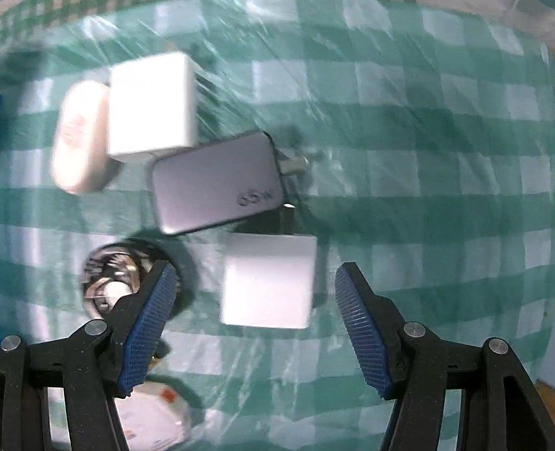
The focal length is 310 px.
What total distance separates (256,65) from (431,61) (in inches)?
4.99

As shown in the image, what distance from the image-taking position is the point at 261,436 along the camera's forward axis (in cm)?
18.6

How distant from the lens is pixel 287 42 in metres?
0.18

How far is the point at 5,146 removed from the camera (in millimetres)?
175

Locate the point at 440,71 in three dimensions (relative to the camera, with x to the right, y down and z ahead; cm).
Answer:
(12.1, -10.6, 18.0)

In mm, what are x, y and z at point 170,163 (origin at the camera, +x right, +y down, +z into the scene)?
(-53, -30, 144)

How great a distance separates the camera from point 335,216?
184mm

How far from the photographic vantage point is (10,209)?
0.18 metres

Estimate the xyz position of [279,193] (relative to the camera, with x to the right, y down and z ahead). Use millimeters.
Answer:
(1, -15, 147)

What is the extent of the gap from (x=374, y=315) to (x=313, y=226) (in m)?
0.10

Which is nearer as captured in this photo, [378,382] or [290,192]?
[378,382]

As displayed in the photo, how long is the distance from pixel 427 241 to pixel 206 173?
143mm

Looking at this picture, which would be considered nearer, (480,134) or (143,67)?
(143,67)

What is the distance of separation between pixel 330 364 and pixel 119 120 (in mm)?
199

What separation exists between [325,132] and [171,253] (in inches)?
4.79

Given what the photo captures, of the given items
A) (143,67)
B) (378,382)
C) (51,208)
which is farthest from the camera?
(51,208)

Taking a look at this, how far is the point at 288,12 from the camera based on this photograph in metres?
0.18

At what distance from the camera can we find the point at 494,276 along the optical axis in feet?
0.61

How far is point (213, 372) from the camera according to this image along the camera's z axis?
186 millimetres

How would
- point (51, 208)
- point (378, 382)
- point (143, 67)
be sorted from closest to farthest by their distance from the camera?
point (378, 382) → point (143, 67) → point (51, 208)

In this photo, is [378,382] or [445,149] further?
[445,149]

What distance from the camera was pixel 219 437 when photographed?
0.19m

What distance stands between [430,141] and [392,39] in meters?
0.08
